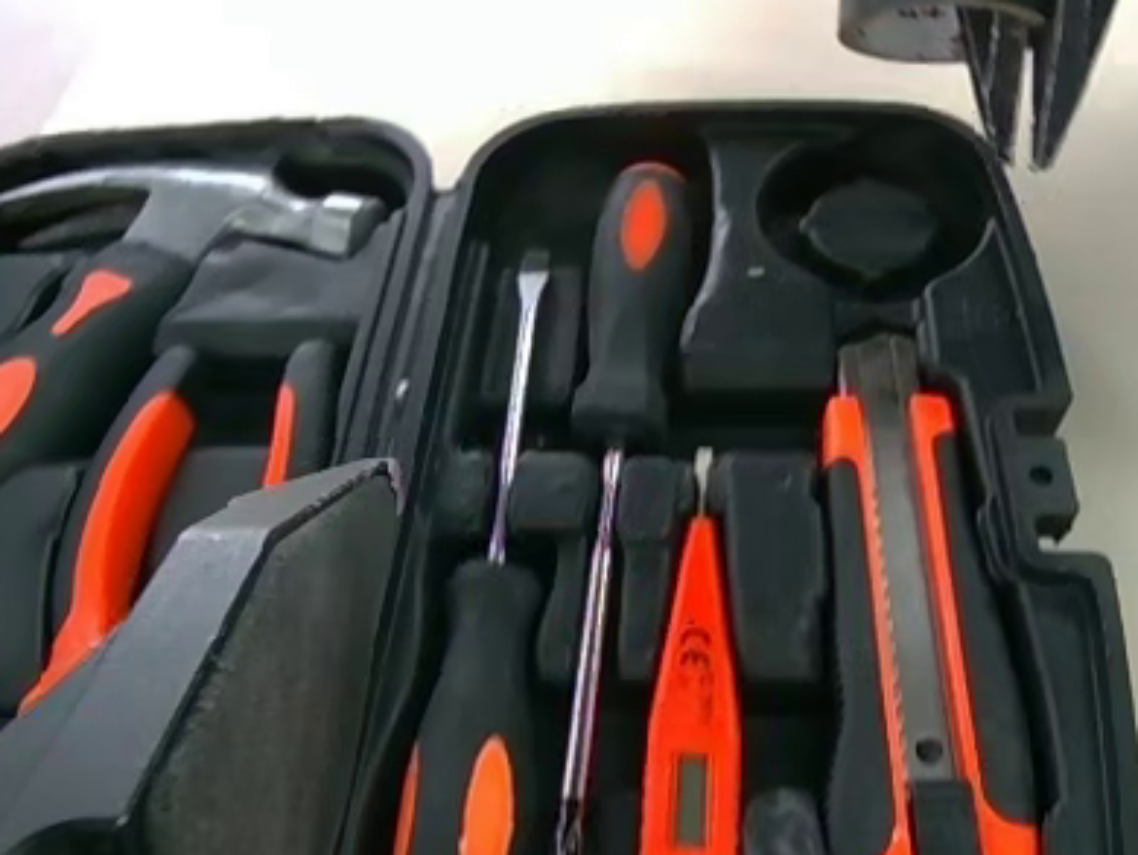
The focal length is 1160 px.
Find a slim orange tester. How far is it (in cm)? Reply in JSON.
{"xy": [687, 847], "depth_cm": 20.1}
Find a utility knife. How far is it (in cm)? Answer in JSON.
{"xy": [914, 698], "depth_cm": 21.5}
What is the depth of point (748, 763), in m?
0.219
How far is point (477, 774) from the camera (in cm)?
20.8
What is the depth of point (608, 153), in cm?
31.9
